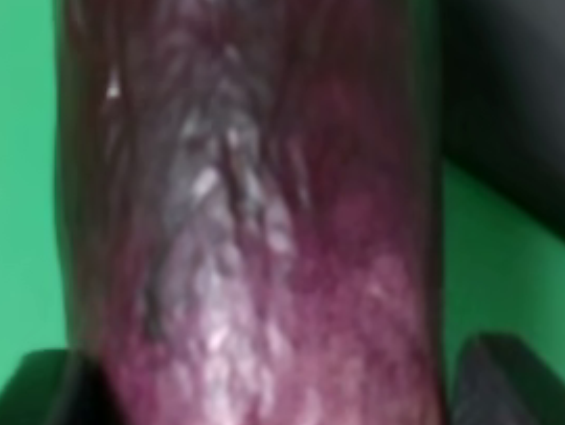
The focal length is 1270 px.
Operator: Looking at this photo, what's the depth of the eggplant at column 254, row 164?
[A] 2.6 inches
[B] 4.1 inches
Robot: [B] 4.1 inches
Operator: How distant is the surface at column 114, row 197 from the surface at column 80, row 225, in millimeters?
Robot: 5 millimeters
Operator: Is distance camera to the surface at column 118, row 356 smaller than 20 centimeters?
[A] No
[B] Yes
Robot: [B] Yes
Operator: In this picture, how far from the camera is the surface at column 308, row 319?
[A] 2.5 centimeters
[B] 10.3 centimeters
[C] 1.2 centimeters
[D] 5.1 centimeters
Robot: [B] 10.3 centimeters
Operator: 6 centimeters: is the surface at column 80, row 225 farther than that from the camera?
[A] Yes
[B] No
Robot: [A] Yes
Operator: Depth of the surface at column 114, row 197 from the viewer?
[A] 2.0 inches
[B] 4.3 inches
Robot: [B] 4.3 inches
